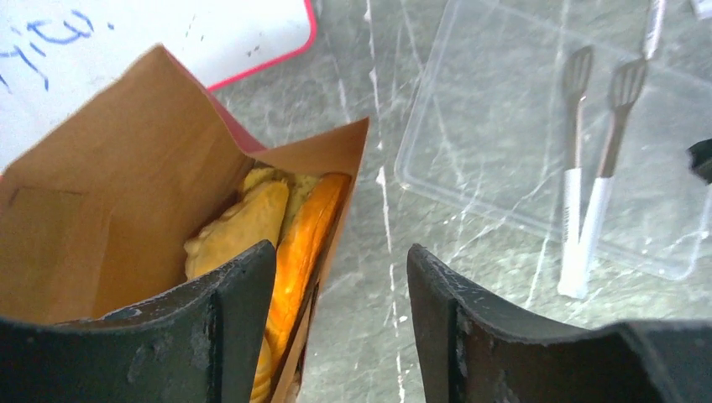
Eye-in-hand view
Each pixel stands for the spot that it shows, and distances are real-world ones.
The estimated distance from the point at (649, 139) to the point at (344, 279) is 0.419m.
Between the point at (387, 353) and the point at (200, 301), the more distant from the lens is the point at (387, 353).
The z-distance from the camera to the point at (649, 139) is 0.450m.
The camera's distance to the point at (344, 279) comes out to 0.412m.
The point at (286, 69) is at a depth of 0.419m.
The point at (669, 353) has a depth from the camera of 0.032m.
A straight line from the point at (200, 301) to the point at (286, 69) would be 0.383m long.
